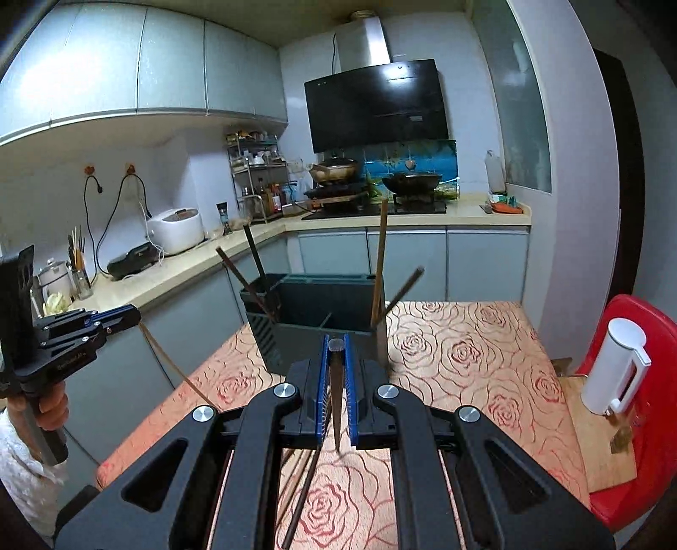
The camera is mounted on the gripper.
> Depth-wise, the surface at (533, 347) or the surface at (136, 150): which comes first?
The surface at (533, 347).
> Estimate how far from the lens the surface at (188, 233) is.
About 1.096 meters.
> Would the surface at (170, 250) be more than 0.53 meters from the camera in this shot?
Yes.
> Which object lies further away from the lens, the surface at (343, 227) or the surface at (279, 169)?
The surface at (279, 169).
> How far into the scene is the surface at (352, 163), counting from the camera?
About 1.333 meters.
